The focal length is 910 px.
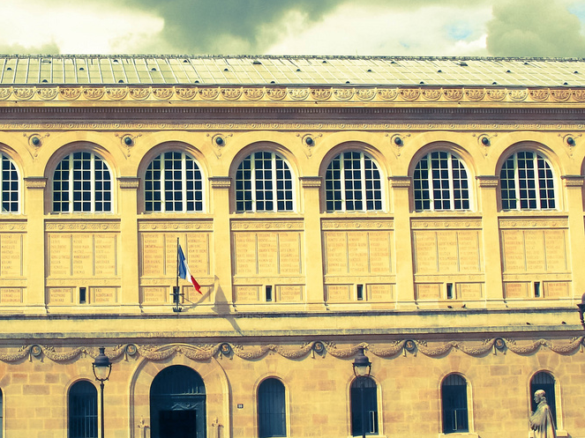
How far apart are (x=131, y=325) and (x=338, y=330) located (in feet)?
25.5

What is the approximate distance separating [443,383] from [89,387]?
1342cm

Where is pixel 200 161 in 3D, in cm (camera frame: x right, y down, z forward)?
(-365, -226, 3580)

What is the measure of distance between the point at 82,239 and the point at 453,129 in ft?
50.9

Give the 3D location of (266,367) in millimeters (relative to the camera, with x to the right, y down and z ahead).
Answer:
(-1035, 5521, 34369)

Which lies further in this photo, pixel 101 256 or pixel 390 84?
pixel 390 84

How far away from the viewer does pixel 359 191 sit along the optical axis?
37171mm

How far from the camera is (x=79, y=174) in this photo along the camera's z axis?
34762 millimetres

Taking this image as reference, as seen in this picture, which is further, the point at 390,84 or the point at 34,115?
the point at 390,84

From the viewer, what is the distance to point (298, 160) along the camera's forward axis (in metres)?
36.5

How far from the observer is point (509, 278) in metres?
37.8

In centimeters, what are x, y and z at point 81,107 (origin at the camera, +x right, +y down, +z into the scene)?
(-815, -431, 3453)

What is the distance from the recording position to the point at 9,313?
32670mm

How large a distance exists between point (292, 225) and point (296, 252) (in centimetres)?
108

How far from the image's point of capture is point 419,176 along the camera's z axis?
37927 millimetres

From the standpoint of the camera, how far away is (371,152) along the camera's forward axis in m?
37.5

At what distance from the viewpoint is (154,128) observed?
35318mm

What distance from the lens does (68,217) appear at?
112ft

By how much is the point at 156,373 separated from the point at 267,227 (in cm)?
708

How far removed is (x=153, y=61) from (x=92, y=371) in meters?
17.7
